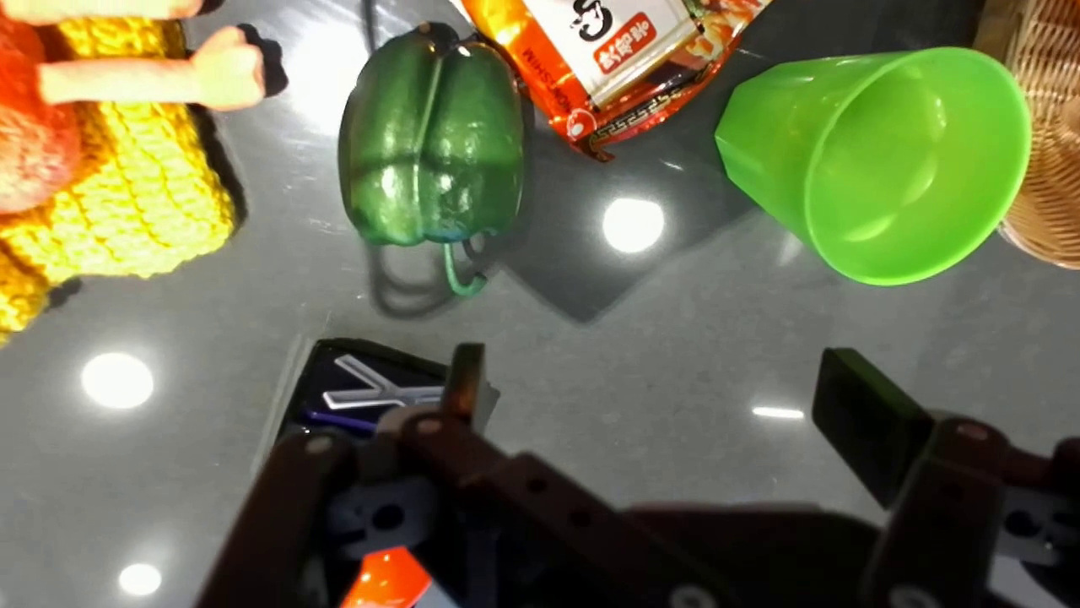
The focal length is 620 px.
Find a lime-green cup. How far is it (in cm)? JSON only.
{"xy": [875, 142], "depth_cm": 27.1}
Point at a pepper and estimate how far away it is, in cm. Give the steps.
Pixel: (433, 125)
Endpoints: (392, 244), (484, 44)
Span in the image = √((484 - 392)² + (244 - 44)²) = 220 px
Actual span ≈ 8.7 cm
Distance = focal length · actual span / span in the image = 620 · 8.7 / 220 = 24.5 cm
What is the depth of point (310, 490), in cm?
9.6
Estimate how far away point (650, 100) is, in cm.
28.2
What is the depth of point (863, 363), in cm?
14.4
